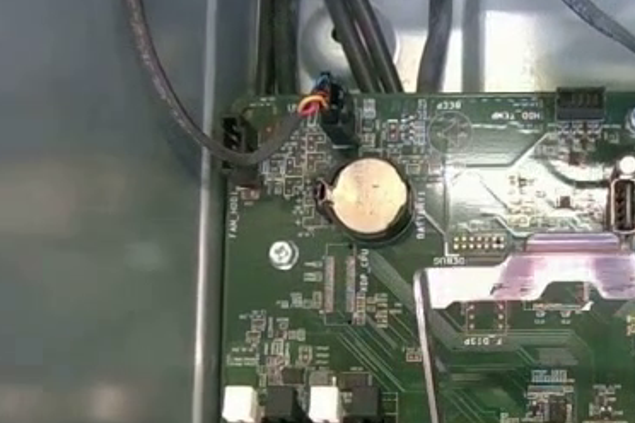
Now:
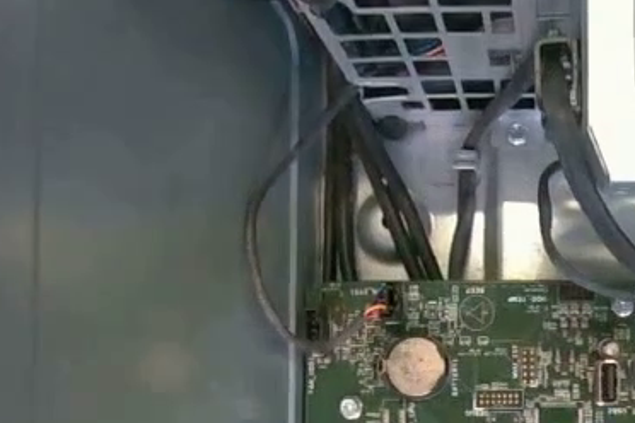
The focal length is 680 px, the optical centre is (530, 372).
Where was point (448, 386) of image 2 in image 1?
[412, 225]
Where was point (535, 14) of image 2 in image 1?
out of view
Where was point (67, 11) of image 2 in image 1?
out of view
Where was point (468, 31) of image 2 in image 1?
out of view
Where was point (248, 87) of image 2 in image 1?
out of view
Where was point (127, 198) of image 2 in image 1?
out of view
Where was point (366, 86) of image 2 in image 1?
out of view
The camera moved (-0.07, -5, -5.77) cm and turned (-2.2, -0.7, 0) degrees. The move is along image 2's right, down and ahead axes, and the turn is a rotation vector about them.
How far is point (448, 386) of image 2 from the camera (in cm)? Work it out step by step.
Same point in image 1: (412, 225)
Lens distortion: small
With the camera's turn undone = (412, 225) rotated by (2.2, 0.7, 0) degrees = (420, 198)
Disparity in y = 198 - 386 = -188 px
Pixels from centre = 198 - 372 = -174 px
Depth = (focal length · move down - pixels from centre · move ahead) / disparity = (680 · (-5) - (-174) · (-5.77)) / (-188) = (-3400 - 1003.98) / (-188) = -4403.98 / (-188) = 23.4 cm
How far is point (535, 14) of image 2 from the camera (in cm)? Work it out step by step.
Same point in image 1: out of view, so can't triangulate
Depth ≈ 18.0 cm
